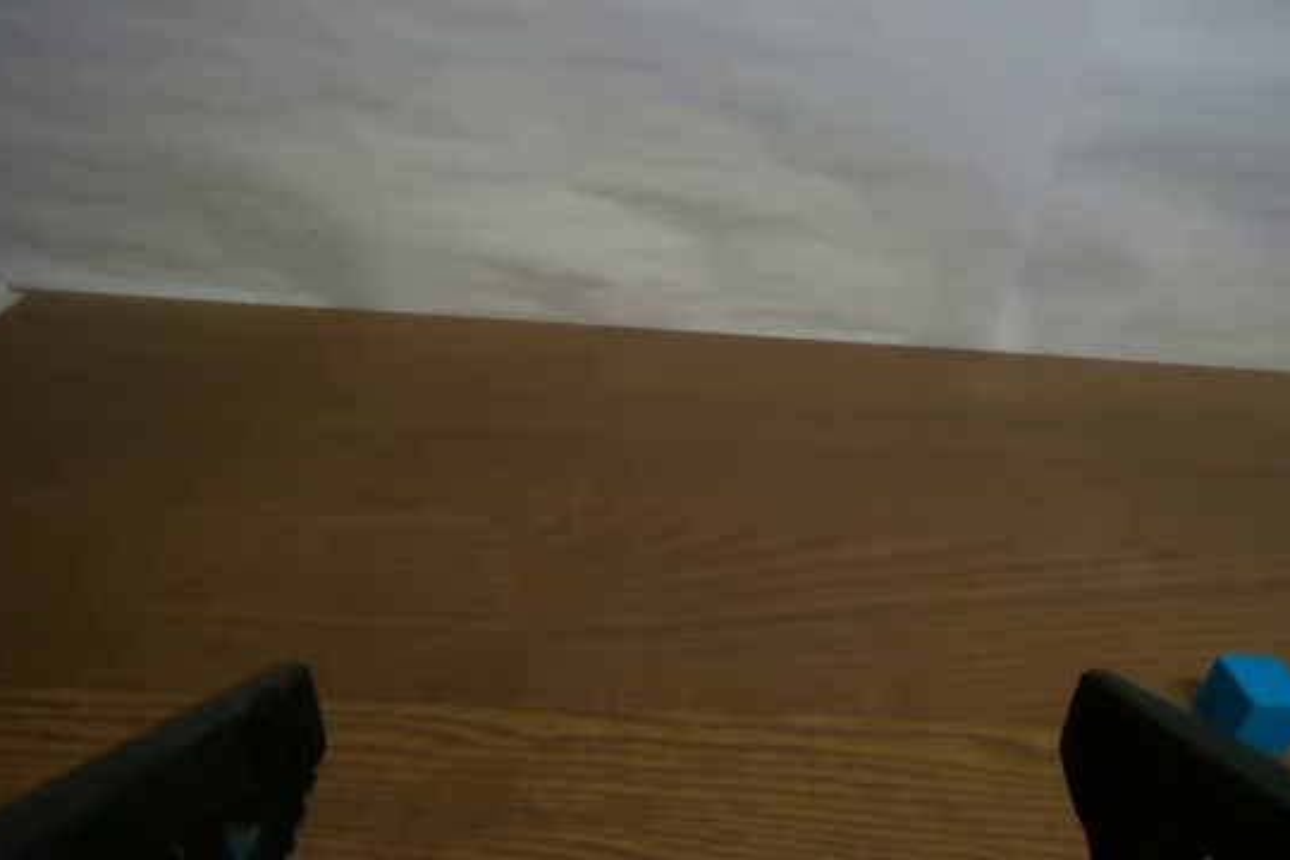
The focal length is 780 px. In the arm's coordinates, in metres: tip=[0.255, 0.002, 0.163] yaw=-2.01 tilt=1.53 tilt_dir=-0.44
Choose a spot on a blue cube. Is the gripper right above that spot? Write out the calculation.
Blue cube: at (1255, 696)
Going straight down, the gripper lands: below the image
Offset right in the image ≈ 0.225 m
Offset up in the image ≈ 0.161 m
Image right, in the arm's axes = (cos(yaw), sin(yaw)) = (cos(-2.01), sin(-2.01)) = (-0.425, -0.905)
Image up, in the arm's axes = (-sin(yaw), cos(yaw)) = (0.905, -0.425)
Move = offset right × image right + offset up × image up = 0.225 × (-0.425, -0.905) + 0.161 × (0.905, -0.425) = (0.050, -0.272) m
New position = tip + move = (0.255, 0.002) + (0.050, -0.272) = (0.305, -0.270) m
Distance to move = √(0.050² + (-0.272)²) = 0.277 m
Lined up (within 0.02 m)? 0.277 ≥ 0.02, so no
